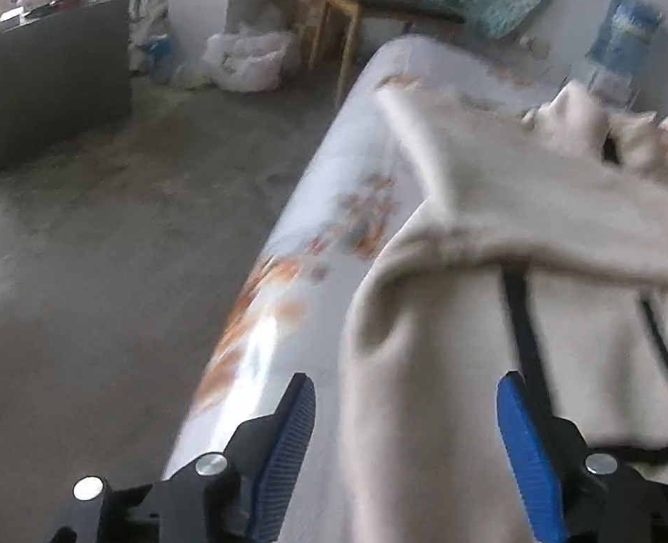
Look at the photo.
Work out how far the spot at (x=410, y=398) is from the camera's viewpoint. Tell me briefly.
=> It's 16.0cm away.
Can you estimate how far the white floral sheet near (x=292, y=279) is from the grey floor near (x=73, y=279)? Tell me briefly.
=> Looks like 77.8cm.
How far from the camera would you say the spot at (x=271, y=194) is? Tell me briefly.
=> Depth: 105.1cm.
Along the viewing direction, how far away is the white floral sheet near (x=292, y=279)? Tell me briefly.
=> Maybe 22.2cm.
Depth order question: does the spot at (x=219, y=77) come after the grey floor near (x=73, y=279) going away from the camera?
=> Yes
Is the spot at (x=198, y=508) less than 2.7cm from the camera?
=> No
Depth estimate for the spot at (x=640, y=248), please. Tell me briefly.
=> It's about 26.3cm away.
